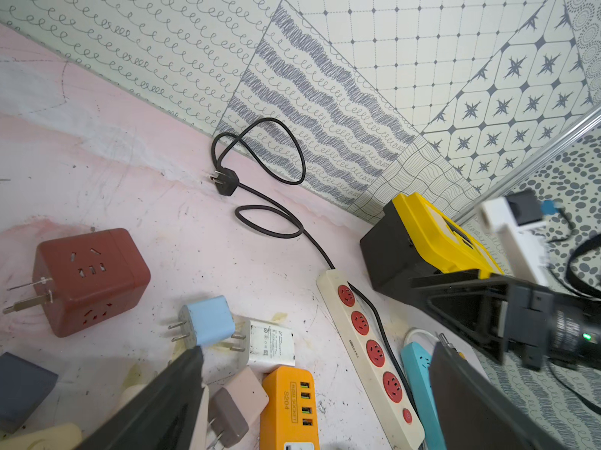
I need the depth offset of point 563,198 relative to point 60,37, please. Report lengths in inches. No need to be exact. Tell me briefly.

About 9 inches.

I need the depth offset of point 479,199 relative to point 191,314, please. Report lengths in inches. No need to be exact. Tell me briefly.

About 22 inches.

I need the depth offset of point 324,128 relative to point 193,385, please. Report lengths in inches. No need to be exact. Tell me briefly.

About 19 inches.

How much is the distance from point 324,128 to point 60,37, in inches? No need to be exact. Tell me briefly.

I'd say 18 inches.

How far does the camera sit from point 201,415, in inches? No need to be exact. Tell me briefly.

It's 7 inches away.

I'm wondering how far point 479,199 is from point 201,415. Report lengths in inches. No need to be exact. Tell me briefly.

Around 37 inches.

How far would I have to move to get from point 191,314 to point 193,385 in a straight line, in inches? No need to be exact. Tell me briefly.

They're about 7 inches apart.

